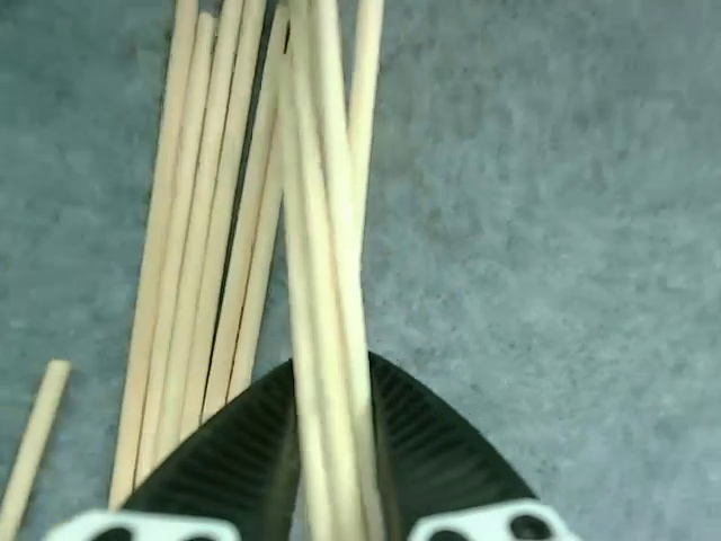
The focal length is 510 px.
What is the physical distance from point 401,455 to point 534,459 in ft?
0.28

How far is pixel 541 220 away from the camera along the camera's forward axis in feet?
0.54

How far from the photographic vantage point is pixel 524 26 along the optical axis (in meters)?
0.16

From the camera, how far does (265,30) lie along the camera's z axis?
15.5 centimetres

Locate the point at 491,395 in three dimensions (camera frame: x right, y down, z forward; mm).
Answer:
(37, 39, 159)

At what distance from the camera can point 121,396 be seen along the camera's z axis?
0.480 ft

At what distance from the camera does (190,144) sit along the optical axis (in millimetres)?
147

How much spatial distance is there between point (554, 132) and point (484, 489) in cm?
12.1

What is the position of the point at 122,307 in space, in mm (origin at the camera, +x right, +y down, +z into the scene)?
(-72, 10, 147)

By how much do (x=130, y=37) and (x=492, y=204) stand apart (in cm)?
12.0

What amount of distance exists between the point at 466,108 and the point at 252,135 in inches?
2.65

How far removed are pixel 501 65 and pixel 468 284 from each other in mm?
71

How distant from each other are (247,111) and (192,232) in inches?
1.56

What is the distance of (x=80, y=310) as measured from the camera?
0.479ft

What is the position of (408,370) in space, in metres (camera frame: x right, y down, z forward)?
(0.011, 0.031, 0.156)

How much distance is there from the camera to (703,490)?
167 millimetres

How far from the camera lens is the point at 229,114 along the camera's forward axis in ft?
0.49

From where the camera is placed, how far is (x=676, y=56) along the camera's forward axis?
171 millimetres
